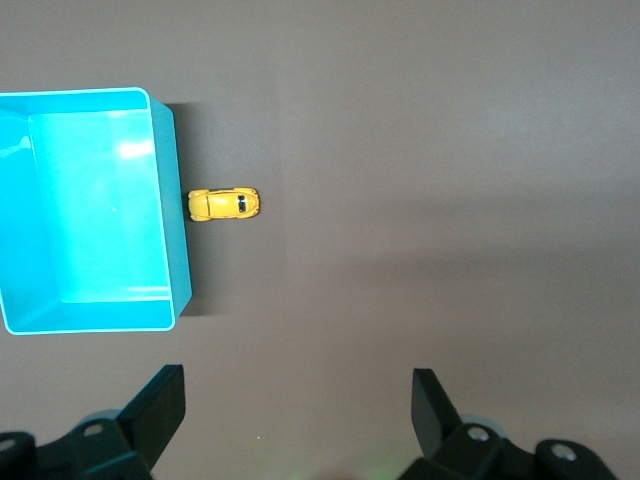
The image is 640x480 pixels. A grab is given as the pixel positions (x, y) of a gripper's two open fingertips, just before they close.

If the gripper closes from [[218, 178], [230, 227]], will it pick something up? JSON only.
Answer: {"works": true}

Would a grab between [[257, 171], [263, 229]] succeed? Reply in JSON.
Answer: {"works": false, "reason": "slips"}

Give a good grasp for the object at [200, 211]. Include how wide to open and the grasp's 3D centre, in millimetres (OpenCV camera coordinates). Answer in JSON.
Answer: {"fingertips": [[224, 182], [227, 223]], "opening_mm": 61, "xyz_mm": [-149, -63, 594]}

